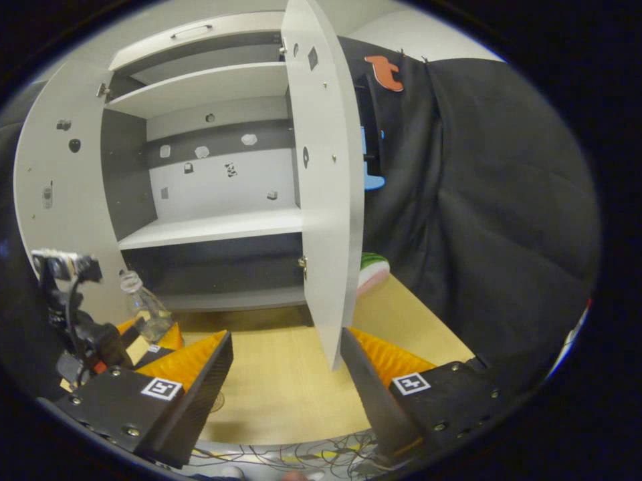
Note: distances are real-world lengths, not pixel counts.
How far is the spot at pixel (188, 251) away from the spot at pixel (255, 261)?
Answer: 0.267 metres
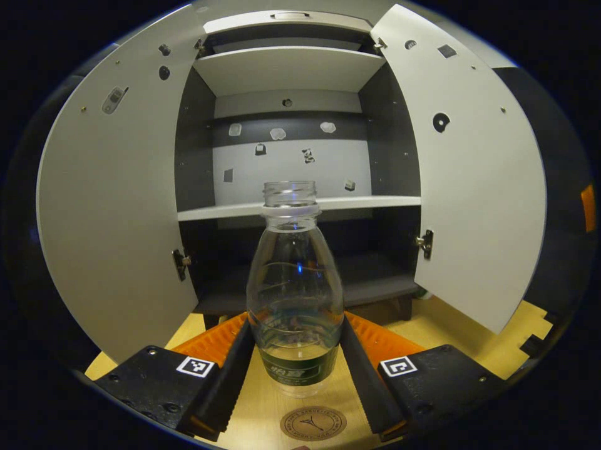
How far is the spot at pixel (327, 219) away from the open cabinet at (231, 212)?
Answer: 0.314 metres
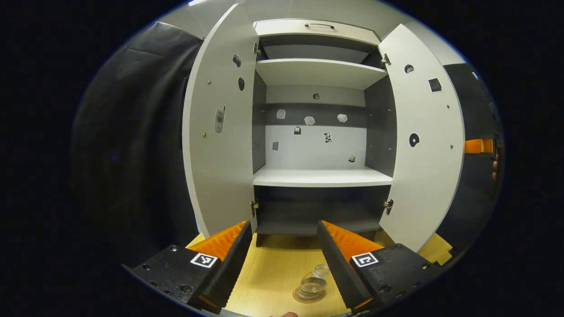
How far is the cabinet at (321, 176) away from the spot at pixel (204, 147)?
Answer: 0.402 metres
